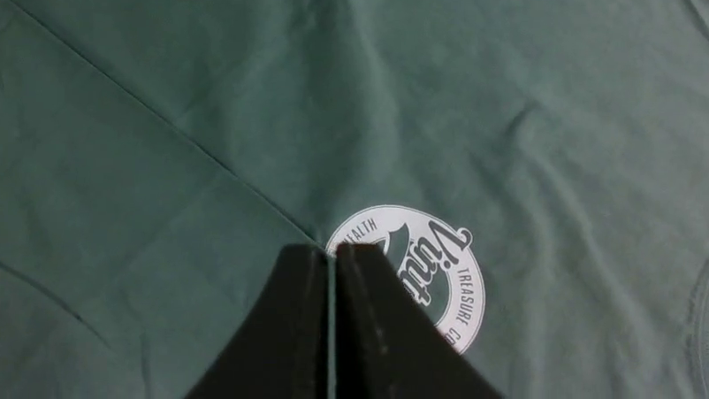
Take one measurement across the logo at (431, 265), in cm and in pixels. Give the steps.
Real size ≈ 7.3 cm
Edges: (359, 211), (484, 306)
Size in the image = sqrt((484 - 359)^2 + (306 - 211)^2) = 157 px
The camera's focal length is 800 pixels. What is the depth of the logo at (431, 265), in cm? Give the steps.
Depth = focal length * real size / size in the image = 800 * 7.3 / 157 = 37.2 cm
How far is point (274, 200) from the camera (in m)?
0.390
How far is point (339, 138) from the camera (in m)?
0.413
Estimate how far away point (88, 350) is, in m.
0.344
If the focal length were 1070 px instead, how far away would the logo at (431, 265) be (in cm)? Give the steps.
Depth = focal length * real size / size in the image = 1070 * 7.3 / 157 = 49.8 cm
